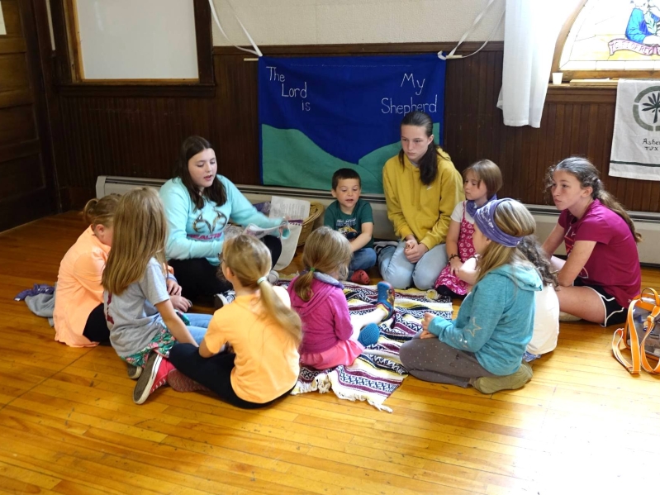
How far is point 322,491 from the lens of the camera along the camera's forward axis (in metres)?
2.01

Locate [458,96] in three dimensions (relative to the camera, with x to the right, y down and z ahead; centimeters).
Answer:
(74, -87, 389)

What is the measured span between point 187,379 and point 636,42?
2.86m

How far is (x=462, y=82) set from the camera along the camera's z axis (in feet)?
12.7

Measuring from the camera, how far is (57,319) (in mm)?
3046

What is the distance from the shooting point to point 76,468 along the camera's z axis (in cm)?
216

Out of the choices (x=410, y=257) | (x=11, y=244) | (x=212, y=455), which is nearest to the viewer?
(x=212, y=455)

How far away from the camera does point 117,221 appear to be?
2483 mm

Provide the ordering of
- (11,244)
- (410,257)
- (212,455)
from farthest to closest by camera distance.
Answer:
(11,244) → (410,257) → (212,455)

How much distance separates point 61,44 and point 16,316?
7.71ft

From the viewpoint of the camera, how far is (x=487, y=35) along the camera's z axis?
373cm

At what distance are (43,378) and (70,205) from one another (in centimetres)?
269

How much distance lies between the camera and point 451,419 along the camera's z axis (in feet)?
7.75

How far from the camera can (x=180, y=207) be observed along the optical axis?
328 centimetres

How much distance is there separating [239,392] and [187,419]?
205 millimetres

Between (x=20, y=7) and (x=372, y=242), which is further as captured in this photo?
(x=20, y=7)

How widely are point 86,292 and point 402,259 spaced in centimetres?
157

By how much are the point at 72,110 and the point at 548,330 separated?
3.79 meters

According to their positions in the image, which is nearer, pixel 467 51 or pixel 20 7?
pixel 467 51

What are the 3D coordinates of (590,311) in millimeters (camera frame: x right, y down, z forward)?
(1168, 286, 3039)

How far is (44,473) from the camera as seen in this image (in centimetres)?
214

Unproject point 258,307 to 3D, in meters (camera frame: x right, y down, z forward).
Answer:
(-0.24, 0.20, 2.30)

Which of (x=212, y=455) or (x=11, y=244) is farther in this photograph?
(x=11, y=244)
